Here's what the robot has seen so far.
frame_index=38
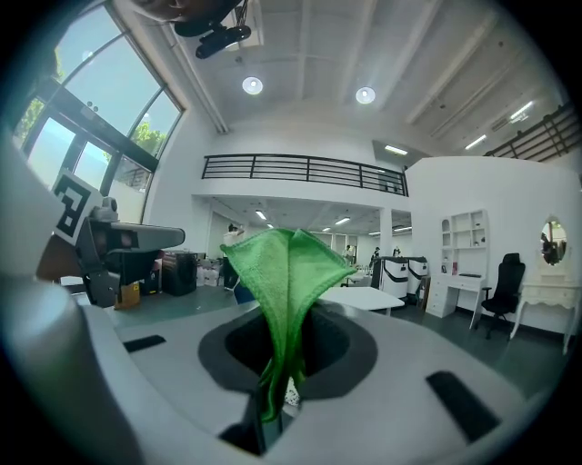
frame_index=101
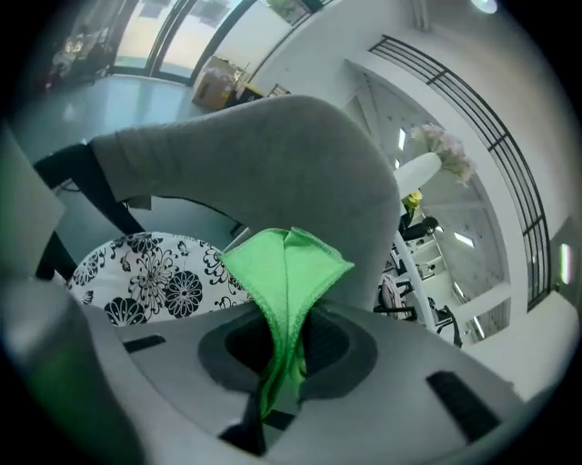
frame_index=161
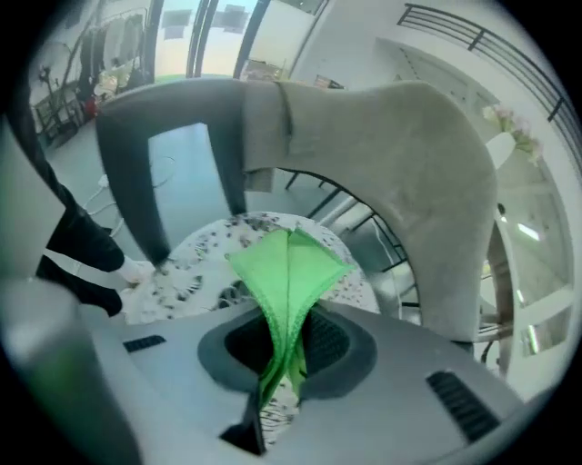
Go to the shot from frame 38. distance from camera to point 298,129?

It's 3.51 m away.

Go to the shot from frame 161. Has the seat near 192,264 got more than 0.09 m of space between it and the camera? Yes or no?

yes

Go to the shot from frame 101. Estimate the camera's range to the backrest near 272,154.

Somewhere near 0.19 m.

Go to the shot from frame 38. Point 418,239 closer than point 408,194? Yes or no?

yes

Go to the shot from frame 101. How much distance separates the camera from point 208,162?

The depth is 0.18 m.

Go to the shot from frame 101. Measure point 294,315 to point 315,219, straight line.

Straight line: 0.15 m.

